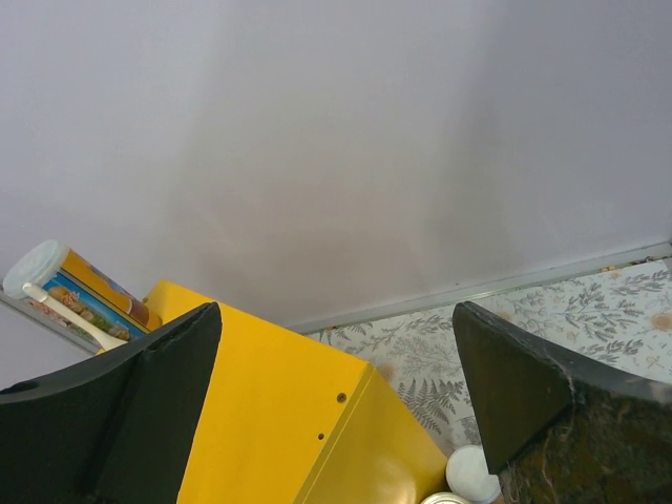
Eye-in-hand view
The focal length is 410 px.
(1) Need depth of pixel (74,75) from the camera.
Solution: 49.2 cm.
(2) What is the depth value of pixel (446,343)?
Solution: 69.8 cm.
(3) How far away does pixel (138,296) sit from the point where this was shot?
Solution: 81.9 cm.
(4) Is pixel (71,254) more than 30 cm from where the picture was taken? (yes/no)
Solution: Yes.
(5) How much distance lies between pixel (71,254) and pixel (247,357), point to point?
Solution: 19.8 cm.
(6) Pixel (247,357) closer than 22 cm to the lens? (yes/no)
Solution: No.
